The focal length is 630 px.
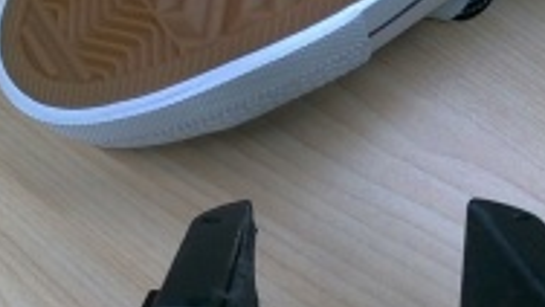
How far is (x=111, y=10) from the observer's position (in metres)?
0.18

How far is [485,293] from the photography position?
0.298 feet

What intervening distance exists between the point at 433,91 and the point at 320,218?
2.42 inches

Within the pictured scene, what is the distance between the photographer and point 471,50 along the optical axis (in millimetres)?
225

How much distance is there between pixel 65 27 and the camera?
0.18 metres

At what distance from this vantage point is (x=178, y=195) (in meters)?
0.20

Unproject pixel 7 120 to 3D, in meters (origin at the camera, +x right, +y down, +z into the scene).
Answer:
(-0.085, -0.010, 0.210)

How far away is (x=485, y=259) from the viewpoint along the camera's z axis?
0.299 ft

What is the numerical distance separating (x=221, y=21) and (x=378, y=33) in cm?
4.1

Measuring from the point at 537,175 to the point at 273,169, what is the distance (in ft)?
0.29

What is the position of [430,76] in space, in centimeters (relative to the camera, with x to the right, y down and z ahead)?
(5.6, -2.7, 22.1)

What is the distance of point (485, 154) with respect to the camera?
0.21 metres

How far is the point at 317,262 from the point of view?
0.645 ft

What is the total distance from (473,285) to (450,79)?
135 millimetres

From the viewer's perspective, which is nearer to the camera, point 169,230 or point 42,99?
point 42,99

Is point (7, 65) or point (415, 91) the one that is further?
point (415, 91)

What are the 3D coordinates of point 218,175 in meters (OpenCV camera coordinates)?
(-0.017, 0.007, 0.206)

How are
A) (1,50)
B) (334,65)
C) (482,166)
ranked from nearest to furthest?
(334,65), (1,50), (482,166)

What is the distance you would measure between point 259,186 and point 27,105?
0.237ft

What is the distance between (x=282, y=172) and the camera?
20.7 centimetres

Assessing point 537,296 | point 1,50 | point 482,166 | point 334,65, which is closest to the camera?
point 537,296

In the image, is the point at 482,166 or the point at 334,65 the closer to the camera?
the point at 334,65
